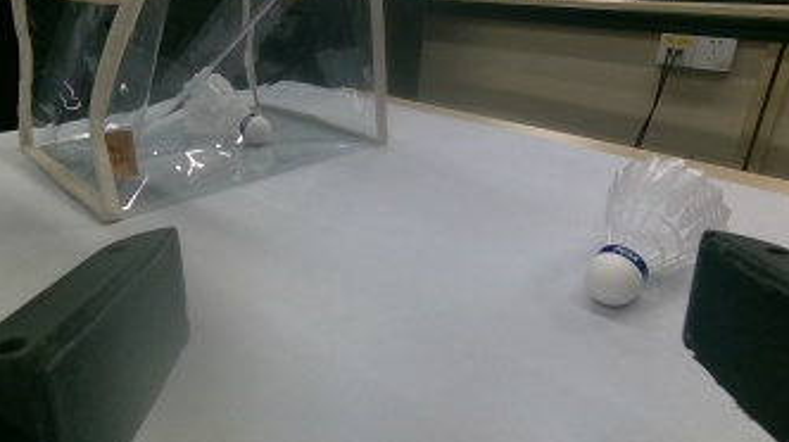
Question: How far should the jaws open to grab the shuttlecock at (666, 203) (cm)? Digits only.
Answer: 4.9

